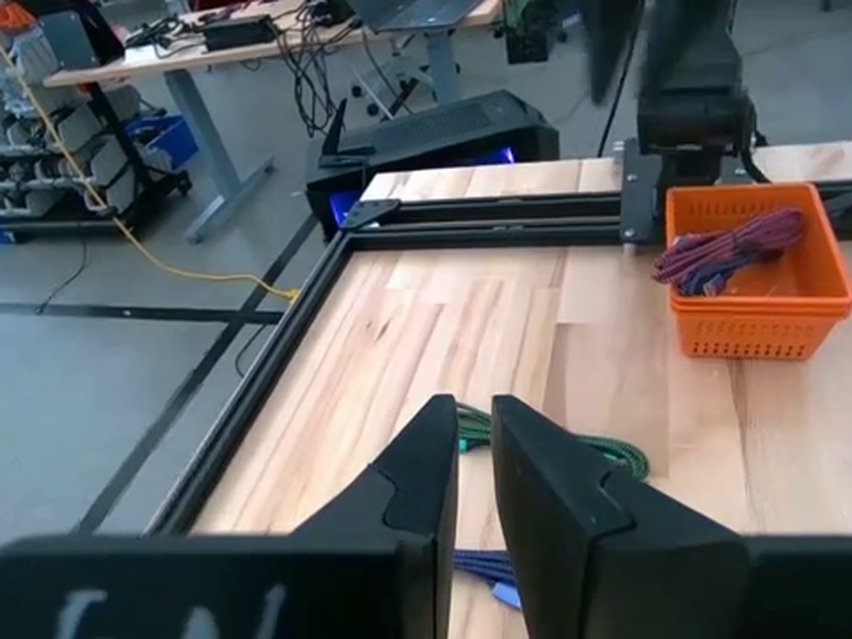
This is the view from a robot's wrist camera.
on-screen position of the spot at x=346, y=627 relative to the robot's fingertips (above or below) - below
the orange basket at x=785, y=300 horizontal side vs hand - right
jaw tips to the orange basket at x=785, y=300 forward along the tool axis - 27 centimeters
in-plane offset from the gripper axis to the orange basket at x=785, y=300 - right by 23 centimeters, down by 6 centimeters
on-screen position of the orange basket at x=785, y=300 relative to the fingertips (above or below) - above
